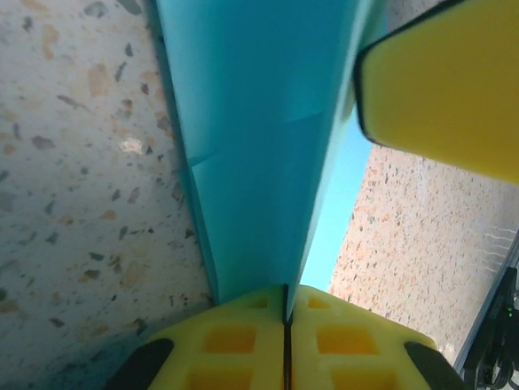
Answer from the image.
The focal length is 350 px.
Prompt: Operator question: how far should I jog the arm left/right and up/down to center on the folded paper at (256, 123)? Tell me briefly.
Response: Roughly 0.8 cm to the left and 4.7 cm up.

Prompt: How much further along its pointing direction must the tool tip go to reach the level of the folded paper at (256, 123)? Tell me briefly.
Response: Around 1.0 cm to go.

